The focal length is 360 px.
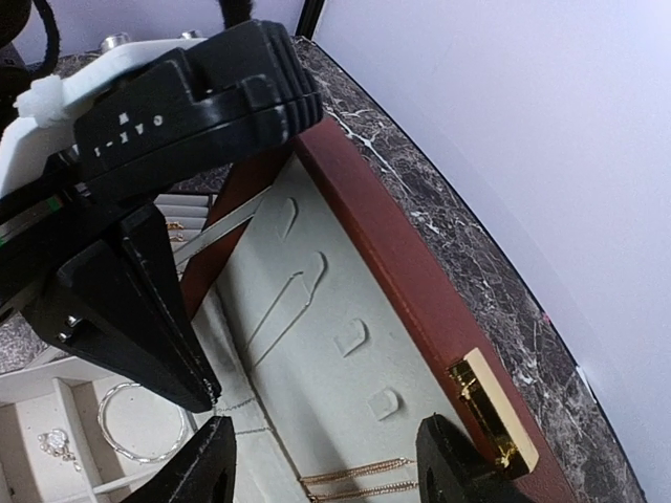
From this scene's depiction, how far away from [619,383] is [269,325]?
1.634ft

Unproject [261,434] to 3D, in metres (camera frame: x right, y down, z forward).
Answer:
(-0.033, 0.093, 0.166)

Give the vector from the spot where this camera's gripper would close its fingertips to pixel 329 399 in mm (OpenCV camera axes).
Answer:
(1, 5, 37)

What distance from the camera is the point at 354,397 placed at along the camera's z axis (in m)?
0.12

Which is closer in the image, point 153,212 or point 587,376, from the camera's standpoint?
point 153,212

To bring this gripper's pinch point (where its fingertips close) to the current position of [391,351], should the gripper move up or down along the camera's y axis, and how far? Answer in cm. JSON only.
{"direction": "up", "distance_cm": 2.2}

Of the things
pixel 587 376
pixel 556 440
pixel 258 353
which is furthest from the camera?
pixel 587 376

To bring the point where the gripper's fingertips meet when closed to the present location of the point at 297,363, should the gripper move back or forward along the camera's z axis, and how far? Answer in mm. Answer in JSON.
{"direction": "forward", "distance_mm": 49}

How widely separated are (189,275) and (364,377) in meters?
0.11

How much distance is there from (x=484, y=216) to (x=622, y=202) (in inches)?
8.23

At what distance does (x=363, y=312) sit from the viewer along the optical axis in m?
0.11

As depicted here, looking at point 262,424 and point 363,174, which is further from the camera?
point 262,424

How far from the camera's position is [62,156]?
0.307ft

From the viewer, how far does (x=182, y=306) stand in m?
0.12

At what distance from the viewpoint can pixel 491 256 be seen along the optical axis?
1.476 ft

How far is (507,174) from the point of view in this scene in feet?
1.47

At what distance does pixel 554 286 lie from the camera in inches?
16.83

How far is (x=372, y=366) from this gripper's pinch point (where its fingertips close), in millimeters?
28

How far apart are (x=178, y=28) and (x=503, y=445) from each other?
0.74 meters

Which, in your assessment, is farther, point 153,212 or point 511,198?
point 511,198

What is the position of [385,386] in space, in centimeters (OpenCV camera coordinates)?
(1.9, 4.3, 10.8)

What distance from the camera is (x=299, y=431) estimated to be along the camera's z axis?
0.486ft

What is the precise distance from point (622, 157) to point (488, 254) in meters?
0.22

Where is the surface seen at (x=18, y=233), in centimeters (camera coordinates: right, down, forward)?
(-8.5, -0.5, 7.4)

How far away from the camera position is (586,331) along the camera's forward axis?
395 mm

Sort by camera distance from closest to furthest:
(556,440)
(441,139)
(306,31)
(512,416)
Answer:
(512,416), (556,440), (441,139), (306,31)

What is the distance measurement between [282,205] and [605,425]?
52.2 centimetres
